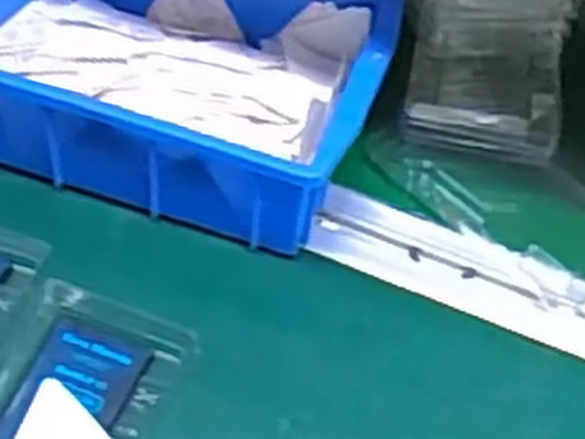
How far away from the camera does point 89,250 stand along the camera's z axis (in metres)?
0.491

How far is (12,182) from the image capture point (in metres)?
0.515

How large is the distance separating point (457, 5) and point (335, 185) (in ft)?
0.345

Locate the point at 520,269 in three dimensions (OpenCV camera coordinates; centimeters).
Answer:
(10.4, 2.3, 50.6)

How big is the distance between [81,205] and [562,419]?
232mm

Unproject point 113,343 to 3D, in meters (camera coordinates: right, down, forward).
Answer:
(-0.075, 0.052, 0.466)

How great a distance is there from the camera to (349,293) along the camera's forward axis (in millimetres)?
494

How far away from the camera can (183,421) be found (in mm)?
447

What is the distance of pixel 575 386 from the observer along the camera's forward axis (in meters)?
0.466

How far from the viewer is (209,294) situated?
0.485 meters

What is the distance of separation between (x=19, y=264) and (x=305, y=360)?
0.132 m

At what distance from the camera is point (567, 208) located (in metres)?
0.527

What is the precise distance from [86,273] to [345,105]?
0.134 metres

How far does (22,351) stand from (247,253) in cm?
10.8

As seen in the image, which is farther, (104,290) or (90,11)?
(90,11)

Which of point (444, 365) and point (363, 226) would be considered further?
point (363, 226)

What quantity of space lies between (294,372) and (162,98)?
0.483 feet

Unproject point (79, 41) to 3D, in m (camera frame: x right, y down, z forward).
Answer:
(-0.102, -0.085, 0.545)

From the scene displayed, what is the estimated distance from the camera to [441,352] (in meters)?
0.475

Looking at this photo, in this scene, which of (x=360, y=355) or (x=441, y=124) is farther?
(x=441, y=124)

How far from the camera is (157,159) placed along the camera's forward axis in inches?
18.89

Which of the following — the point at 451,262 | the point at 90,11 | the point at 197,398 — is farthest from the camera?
the point at 90,11

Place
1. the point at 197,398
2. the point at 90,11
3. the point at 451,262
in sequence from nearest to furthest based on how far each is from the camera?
the point at 197,398, the point at 451,262, the point at 90,11
